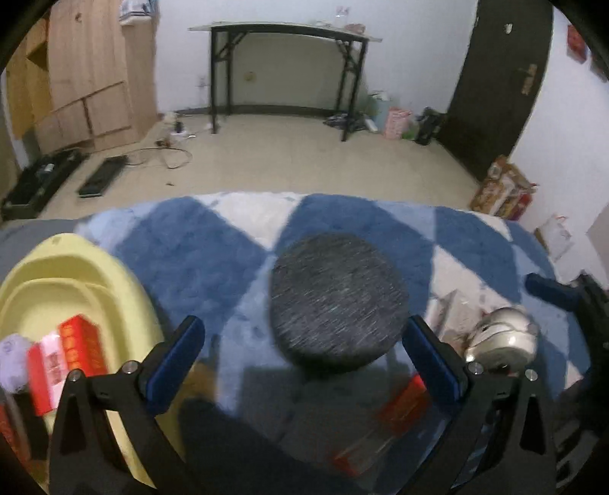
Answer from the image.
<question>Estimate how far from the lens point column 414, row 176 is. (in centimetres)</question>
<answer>121.9 centimetres</answer>
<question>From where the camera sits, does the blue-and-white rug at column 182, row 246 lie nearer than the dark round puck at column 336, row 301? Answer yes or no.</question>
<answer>no</answer>
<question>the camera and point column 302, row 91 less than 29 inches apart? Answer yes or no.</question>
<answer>no</answer>
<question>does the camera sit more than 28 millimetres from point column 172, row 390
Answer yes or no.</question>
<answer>yes</answer>
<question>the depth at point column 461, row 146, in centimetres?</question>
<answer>142.2 centimetres</answer>
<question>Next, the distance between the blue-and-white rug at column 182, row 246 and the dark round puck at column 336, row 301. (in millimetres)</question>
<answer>119 millimetres</answer>
